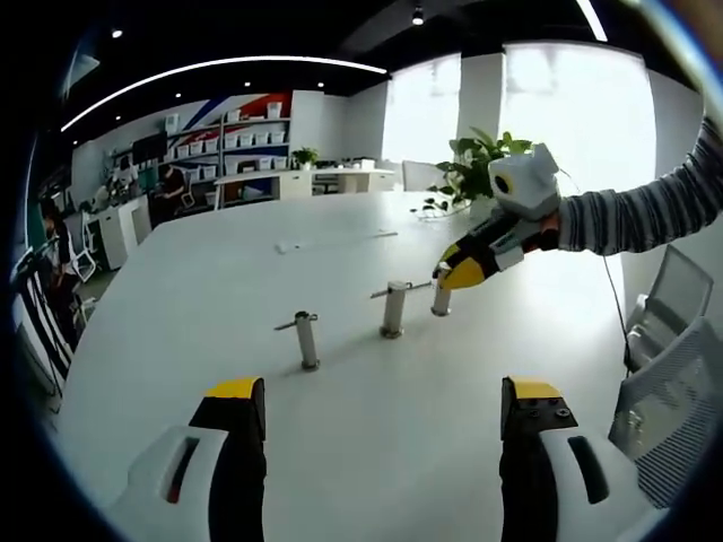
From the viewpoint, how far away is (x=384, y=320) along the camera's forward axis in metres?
0.262

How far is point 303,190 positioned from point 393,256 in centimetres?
265.5

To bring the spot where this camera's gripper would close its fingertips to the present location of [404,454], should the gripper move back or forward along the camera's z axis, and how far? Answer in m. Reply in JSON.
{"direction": "forward", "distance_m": 0.029}

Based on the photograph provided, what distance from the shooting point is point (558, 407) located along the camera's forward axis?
66mm

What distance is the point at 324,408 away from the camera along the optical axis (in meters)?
0.178

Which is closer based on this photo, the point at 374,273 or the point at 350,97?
the point at 374,273

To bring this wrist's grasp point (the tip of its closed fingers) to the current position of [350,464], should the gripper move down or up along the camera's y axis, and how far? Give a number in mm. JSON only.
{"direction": "down", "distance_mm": 79}

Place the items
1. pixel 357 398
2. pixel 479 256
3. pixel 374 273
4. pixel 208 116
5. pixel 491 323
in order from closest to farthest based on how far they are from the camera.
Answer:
1. pixel 357 398
2. pixel 479 256
3. pixel 491 323
4. pixel 374 273
5. pixel 208 116

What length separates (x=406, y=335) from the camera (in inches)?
10.62

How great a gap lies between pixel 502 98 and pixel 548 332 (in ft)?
9.486

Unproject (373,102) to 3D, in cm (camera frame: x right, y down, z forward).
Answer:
(-8.8, -359.4, 398.5)

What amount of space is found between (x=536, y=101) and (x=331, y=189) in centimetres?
363.3

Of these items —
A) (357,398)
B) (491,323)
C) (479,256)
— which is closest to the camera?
(357,398)

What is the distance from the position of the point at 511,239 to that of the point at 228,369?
12.77 inches

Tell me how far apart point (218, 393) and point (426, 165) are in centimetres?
195.5

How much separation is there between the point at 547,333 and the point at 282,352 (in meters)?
0.346

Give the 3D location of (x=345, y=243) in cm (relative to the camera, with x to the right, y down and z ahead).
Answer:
(-7.0, -7.2, 51.2)

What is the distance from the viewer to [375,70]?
315.6 cm

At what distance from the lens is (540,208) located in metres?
0.203

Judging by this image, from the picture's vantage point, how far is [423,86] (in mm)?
2910

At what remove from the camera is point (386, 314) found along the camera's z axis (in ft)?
0.840

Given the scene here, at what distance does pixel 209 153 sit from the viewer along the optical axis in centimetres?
349.5

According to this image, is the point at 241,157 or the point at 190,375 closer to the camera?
the point at 190,375

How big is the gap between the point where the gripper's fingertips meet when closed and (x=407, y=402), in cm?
9.4

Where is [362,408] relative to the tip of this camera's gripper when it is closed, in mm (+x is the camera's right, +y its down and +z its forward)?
(-17, 54, 67)

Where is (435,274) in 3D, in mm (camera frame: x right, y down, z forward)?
(68, -2, 276)

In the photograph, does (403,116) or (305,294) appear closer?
(305,294)
